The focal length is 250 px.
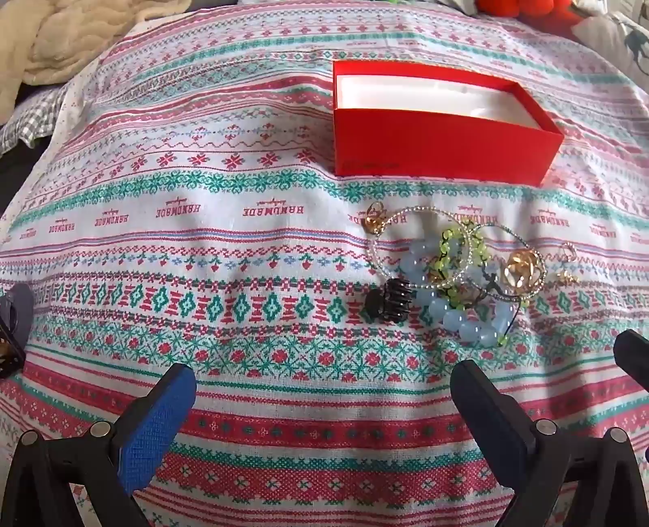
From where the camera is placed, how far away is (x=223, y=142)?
0.725ft

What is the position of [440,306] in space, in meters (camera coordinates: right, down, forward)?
(0.066, 0.019, 0.159)

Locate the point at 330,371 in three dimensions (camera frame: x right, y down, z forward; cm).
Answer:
(0.3, 4.7, 13.6)

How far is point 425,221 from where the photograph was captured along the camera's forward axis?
0.188 meters

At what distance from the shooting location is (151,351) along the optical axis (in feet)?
0.471

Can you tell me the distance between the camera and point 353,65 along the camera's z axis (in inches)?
8.41

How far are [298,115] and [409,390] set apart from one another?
0.775 ft

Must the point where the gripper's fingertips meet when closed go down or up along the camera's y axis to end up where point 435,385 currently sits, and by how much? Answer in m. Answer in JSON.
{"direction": "down", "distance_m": 0.022}

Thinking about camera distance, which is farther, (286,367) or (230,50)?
(230,50)

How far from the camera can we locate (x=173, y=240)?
0.187 metres

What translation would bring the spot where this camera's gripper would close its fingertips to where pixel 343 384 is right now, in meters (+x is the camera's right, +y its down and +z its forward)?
(0.009, 0.018, 0.003)

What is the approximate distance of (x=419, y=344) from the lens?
150 mm

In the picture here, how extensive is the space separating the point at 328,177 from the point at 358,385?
0.485 feet

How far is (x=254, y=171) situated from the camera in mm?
208

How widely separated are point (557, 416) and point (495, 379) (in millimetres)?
53

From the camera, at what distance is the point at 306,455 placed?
0.119 metres

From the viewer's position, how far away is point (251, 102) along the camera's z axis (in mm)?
245

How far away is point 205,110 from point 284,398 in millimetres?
270

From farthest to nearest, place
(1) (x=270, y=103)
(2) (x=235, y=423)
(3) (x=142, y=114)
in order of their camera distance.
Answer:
(3) (x=142, y=114) > (1) (x=270, y=103) > (2) (x=235, y=423)

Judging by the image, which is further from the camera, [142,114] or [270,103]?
[142,114]

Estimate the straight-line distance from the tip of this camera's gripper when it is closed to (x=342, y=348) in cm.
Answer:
1.6

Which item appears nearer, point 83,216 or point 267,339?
point 267,339

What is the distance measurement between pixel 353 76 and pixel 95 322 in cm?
28.3

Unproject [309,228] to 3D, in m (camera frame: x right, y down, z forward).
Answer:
(-0.010, -0.028, 0.187)

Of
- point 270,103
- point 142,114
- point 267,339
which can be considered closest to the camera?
point 267,339

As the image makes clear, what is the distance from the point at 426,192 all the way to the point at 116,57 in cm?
66.4

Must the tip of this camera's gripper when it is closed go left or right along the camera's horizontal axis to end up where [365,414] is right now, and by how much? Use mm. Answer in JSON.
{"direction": "right", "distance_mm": 19}
